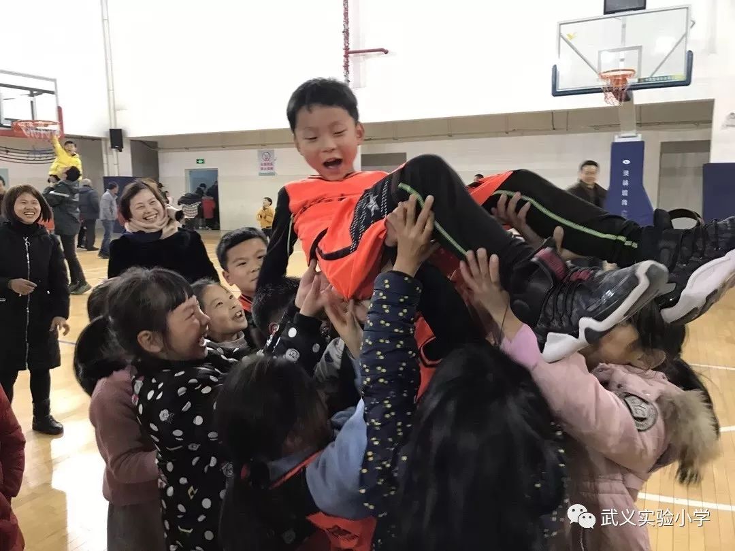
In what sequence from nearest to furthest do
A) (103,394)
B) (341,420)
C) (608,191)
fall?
(341,420), (103,394), (608,191)

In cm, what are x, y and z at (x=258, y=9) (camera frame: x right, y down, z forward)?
(-210, -515, 1077)

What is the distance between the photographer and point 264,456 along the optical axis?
1017 mm

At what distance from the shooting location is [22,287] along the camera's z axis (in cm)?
293

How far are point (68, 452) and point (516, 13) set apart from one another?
28.2ft

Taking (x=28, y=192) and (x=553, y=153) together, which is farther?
(x=553, y=153)

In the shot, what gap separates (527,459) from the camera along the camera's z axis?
798 mm

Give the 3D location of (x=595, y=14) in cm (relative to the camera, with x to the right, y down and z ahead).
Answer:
(334, -383, 818)

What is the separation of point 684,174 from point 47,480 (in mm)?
10075

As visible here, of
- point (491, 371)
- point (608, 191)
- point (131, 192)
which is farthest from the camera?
point (608, 191)

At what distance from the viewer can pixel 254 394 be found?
1010mm

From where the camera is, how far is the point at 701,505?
95.2 inches

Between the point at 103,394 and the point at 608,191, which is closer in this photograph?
the point at 103,394

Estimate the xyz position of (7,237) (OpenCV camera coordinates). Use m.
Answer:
(-1.93, -0.20, 2.99)

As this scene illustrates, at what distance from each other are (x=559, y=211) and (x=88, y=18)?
13691 mm

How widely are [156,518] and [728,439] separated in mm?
2862

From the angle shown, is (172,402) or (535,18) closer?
(172,402)

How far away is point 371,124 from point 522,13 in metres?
3.63

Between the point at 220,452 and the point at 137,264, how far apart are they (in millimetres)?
1606

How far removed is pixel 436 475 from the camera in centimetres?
82

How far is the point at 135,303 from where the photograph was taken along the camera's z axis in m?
1.35

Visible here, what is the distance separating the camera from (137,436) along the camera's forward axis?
1.55 m

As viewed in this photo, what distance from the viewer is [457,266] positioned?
1.13 meters
